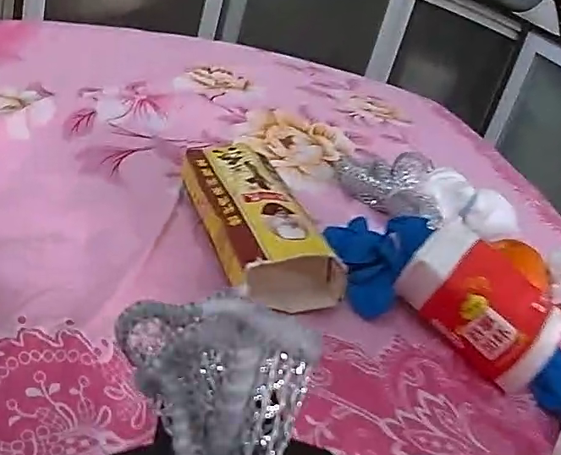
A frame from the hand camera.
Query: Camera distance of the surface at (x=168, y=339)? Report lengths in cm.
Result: It's 10.7 cm away.
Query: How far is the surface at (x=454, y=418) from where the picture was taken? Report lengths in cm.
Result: Its depth is about 22.7 cm.
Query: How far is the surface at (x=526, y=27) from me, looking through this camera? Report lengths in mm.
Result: Approximately 1383 mm.
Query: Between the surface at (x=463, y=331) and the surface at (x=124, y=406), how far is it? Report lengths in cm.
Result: Straight line: 16.8 cm.
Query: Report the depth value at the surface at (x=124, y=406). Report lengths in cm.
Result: About 17.9 cm from the camera.
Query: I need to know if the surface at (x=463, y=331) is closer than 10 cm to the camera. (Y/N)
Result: N
